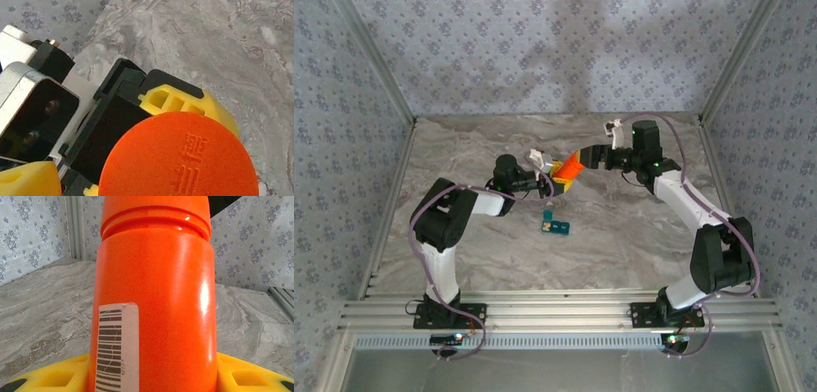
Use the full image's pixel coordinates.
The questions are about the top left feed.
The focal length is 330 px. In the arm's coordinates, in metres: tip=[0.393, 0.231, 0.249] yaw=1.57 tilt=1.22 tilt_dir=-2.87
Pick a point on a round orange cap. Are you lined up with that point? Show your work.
Round orange cap: at (178, 184)
Spot straight below the gripper: (208, 182)
Offset right in the image ≈ -0.008 m
Offset up in the image ≈ 0.000 m
Image right, in the arm's axes = (cos(yaw), sin(yaw)) = (cos(1.57), sin(1.57)) = (0.001, 1.000)
Image up, in the arm's axes = (-sin(yaw), cos(yaw)) = (-1.000, 0.001)
Move = offset right * image right + offset up * image up = -0.008 * (0.001, 1.000) + 0.000 * (-1.000, 0.001) = (0.000, -0.008) m
New position = tip + move = (0.393, 0.231) + (0.000, -0.008) = (0.393, 0.223) m
Distance to move = sqrt(0.000^2 + (-0.008)^2) = 0.008 m
Lined up (within 0.02 m)? 0.008 < 0.02, so yes
